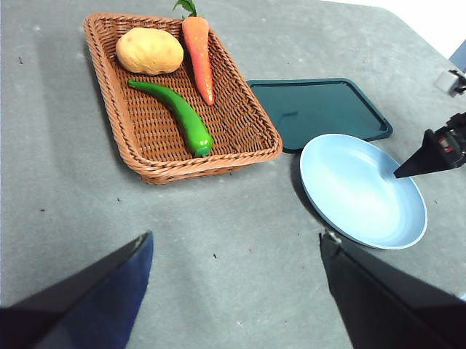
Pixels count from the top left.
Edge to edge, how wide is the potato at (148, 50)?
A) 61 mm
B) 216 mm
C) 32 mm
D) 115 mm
A) 61 mm
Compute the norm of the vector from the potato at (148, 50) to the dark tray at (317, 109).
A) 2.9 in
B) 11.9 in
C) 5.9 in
B) 11.9 in
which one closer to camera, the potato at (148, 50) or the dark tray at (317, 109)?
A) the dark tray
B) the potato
B) the potato
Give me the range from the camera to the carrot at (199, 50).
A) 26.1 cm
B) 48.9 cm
B) 48.9 cm
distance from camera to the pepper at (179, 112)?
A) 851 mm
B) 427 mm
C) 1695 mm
B) 427 mm
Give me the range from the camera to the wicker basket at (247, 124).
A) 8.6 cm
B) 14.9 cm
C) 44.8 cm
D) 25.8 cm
C) 44.8 cm
